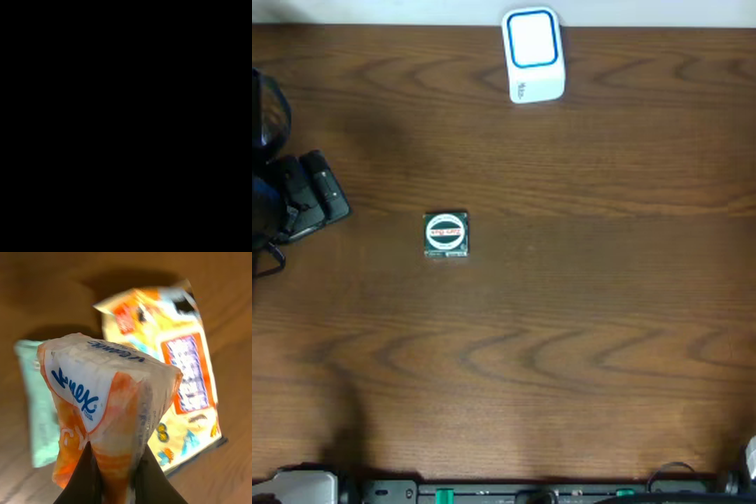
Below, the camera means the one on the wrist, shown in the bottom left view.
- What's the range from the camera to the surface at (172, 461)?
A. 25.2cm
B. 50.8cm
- A
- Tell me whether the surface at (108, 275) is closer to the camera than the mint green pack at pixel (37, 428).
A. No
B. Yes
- A
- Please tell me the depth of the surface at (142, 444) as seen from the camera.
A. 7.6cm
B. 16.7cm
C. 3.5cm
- A
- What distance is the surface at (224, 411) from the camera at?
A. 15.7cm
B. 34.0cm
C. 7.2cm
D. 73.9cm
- B
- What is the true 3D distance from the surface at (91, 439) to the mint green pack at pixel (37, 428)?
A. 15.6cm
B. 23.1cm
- A
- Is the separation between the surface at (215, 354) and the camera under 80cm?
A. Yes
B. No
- A
